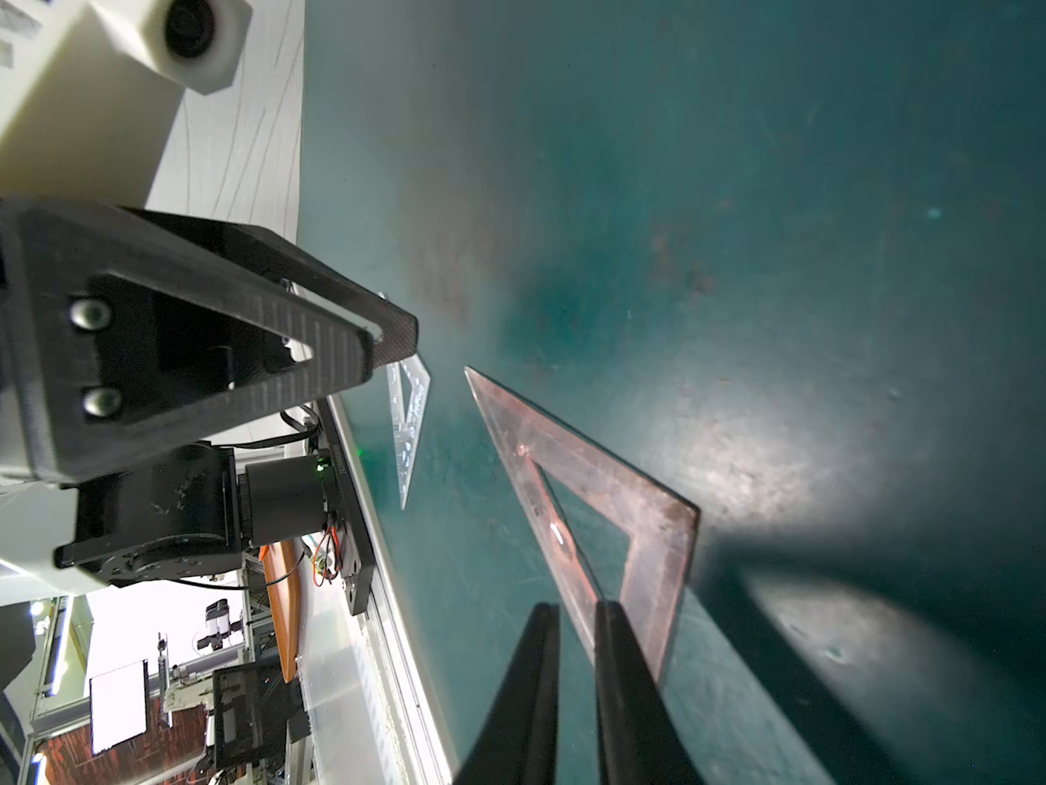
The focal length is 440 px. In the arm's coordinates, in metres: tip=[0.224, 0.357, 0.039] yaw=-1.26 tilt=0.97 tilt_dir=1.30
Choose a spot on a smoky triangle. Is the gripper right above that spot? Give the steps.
Smoky triangle: at (659, 531)
Where the gripper would land: (657, 593)
Offset right in the image ≈ 0.002 m
Offset up in the image ≈ 0.015 m
Image right, in the arm's axes = (cos(yaw), sin(yaw)) = (cos(-1.26), sin(-1.26)) = (0.306, -0.952)
Image up, in the arm's axes = (-sin(yaw), cos(yaw)) = (0.952, 0.306)
Move = offset right × image right + offset up × image up = 0.002 × (0.306, -0.952) + 0.015 × (0.952, 0.306) = (0.015, 0.003) m
Goal = tip + move = (0.224, 0.357) + (0.015, 0.003) = (0.239, 0.360) m
Distance to move = √(0.015² + 0.003²) = 0.015 m
Lined up (within 0.02 m)? 0.015 < 0.02, so yes
